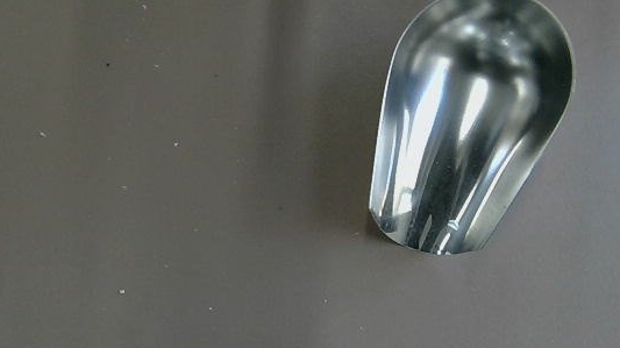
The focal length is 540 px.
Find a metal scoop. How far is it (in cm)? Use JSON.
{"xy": [479, 82], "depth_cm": 30.3}
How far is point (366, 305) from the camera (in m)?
0.319
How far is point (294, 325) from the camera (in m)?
0.320
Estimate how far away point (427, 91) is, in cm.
30.0
